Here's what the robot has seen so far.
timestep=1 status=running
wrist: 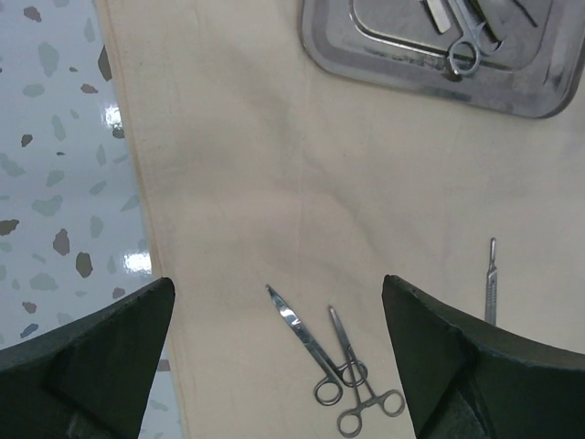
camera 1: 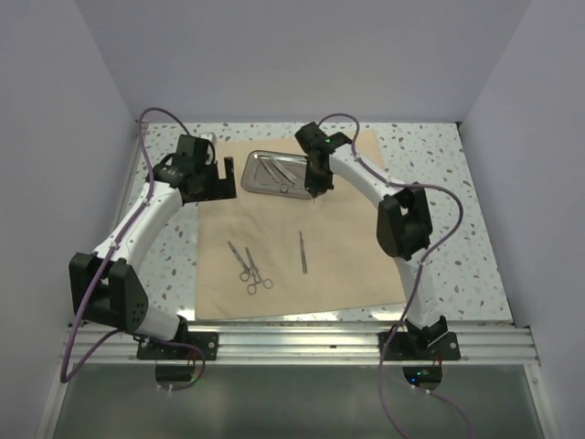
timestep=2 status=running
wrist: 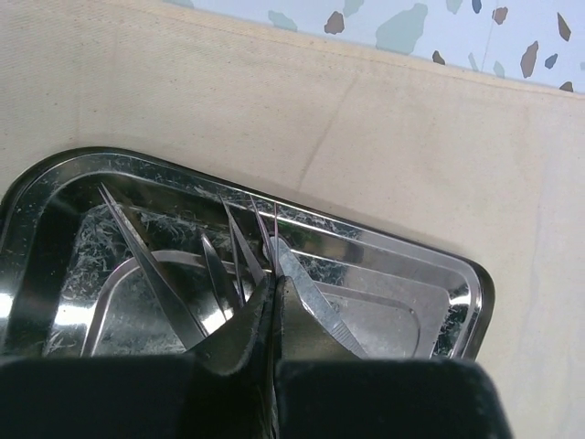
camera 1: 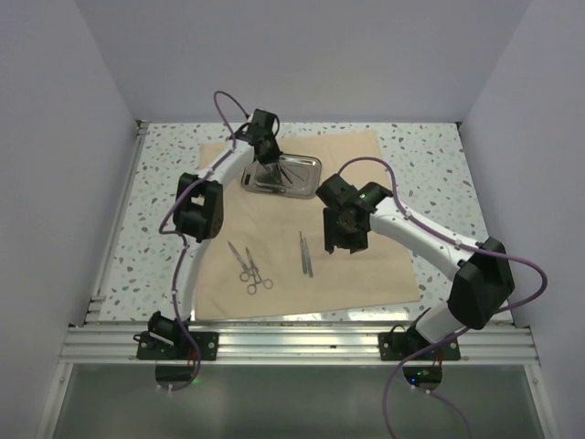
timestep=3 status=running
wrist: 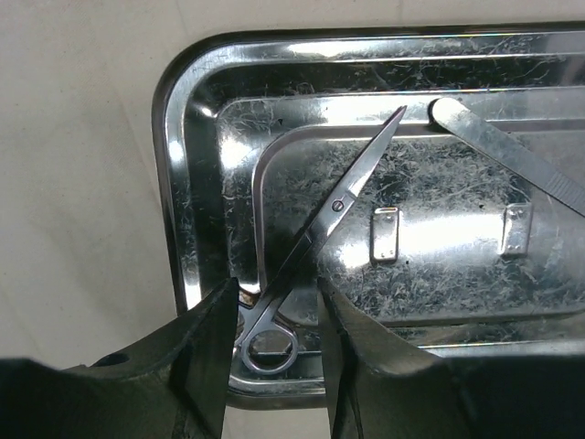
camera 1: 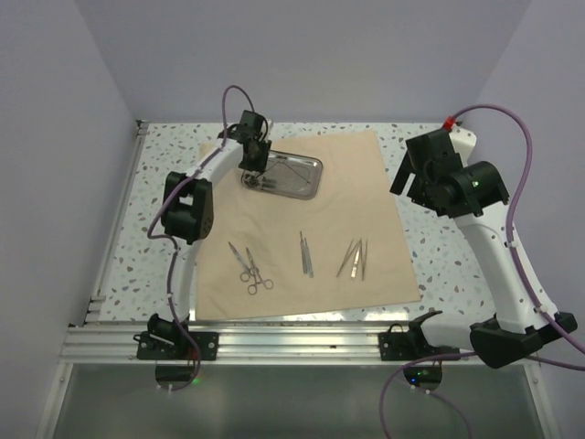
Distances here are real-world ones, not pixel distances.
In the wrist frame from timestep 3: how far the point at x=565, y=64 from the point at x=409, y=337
0.134 m
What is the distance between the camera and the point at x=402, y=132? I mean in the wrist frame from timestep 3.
0.147 m
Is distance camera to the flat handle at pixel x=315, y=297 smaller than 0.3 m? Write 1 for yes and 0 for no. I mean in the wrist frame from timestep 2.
1
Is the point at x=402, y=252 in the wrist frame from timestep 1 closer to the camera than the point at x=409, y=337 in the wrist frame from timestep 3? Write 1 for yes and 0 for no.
0
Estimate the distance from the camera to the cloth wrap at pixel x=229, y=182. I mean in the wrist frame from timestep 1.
0.282 m
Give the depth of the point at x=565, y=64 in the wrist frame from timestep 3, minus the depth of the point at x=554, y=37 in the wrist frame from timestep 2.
-0.070 m
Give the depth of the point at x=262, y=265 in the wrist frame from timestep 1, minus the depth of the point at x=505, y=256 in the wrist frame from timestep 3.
0.137 m
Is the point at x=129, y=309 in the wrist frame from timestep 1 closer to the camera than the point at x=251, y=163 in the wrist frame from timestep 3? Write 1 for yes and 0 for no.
1
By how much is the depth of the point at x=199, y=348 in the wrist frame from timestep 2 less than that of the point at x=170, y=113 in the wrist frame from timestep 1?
0.187 m
